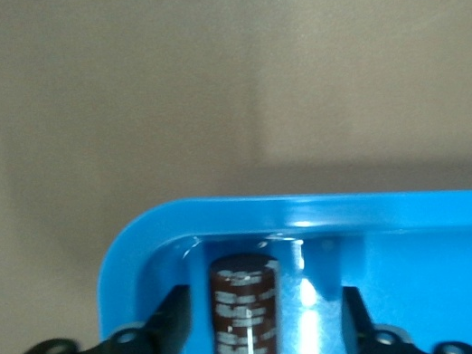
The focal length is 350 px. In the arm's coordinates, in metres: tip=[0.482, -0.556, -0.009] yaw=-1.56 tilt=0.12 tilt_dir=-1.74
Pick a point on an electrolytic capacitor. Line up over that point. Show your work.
Electrolytic capacitor: at (245, 320)
Spot straight below the gripper: (264, 314)
Gap right in the image ≈ -0.009 m
Gap up in the image ≈ 0.015 m
Image right, in the arm's axes = (cos(yaw), sin(yaw)) = (cos(-1.56), sin(-1.56)) = (0.011, -1.000)
Image up, in the arm's axes = (-sin(yaw), cos(yaw)) = (1.000, 0.011)
Move = gap right · image right + gap up · image up = -0.009 · (0.011, -1.000) + 0.015 · (1.000, 0.011) = (0.015, 0.009) m
Target = tip + move = (0.482, -0.556) + (0.015, 0.009) = (0.497, -0.547) m
Length of the move = √(0.015² + 0.009²) = 0.017 m
Lined up to begin with (within 0.02 m)? 0.017 < 0.02, so yes
